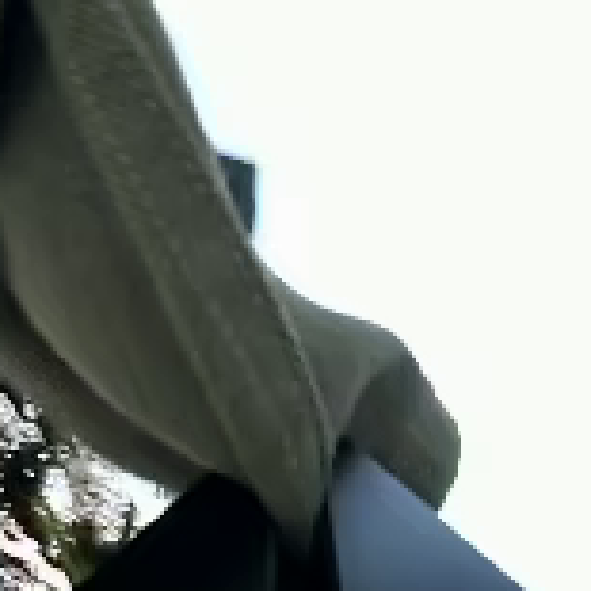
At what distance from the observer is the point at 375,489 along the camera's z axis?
13.3 cm

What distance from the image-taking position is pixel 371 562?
110 millimetres

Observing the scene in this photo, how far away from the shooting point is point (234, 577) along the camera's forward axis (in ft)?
0.34

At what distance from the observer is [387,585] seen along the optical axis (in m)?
0.10

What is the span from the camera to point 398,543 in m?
0.12

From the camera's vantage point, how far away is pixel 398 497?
0.13m

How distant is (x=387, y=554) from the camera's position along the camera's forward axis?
0.11 m

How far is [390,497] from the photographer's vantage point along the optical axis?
13.0cm
